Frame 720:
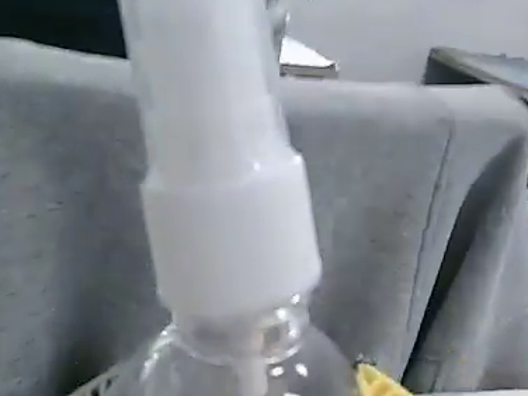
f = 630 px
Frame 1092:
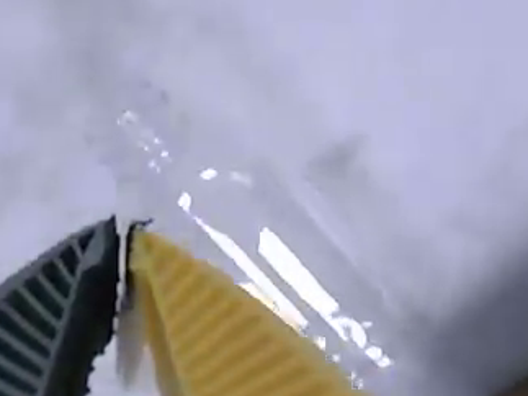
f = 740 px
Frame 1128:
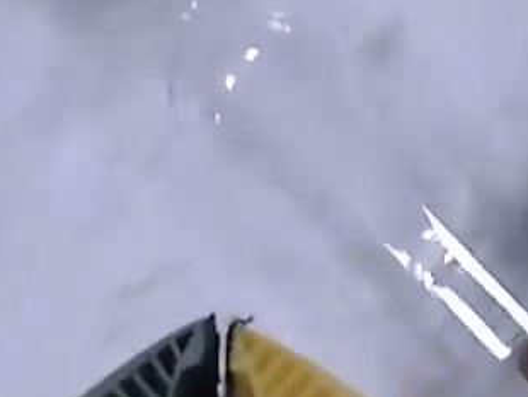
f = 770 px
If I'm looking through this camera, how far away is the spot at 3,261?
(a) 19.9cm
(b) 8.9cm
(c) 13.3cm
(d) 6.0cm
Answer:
a
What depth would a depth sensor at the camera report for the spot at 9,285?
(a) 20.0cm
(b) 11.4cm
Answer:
a
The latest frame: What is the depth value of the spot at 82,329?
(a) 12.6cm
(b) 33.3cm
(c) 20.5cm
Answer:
c
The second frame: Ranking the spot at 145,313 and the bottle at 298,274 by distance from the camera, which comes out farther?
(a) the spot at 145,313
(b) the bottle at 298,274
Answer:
b
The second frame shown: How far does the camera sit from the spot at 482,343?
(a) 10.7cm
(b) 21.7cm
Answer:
b
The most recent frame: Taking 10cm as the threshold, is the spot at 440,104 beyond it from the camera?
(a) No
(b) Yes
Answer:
b
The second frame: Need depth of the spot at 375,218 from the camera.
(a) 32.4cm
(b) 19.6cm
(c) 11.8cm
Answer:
b
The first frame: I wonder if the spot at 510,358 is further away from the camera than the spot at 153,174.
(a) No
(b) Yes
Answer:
b
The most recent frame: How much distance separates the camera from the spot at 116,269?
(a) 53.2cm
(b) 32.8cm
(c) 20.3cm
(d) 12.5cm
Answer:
c
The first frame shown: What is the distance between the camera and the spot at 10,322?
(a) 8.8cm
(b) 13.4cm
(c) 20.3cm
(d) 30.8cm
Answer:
d
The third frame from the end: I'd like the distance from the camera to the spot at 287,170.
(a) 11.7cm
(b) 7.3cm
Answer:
a
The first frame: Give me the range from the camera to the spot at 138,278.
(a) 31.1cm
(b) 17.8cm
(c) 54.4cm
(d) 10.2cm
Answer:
a
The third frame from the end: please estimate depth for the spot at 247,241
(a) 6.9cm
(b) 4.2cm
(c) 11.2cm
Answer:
c
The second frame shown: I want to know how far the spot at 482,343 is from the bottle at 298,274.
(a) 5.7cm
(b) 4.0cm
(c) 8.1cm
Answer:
a
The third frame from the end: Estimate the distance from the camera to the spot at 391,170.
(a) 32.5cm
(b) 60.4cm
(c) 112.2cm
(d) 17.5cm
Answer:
a
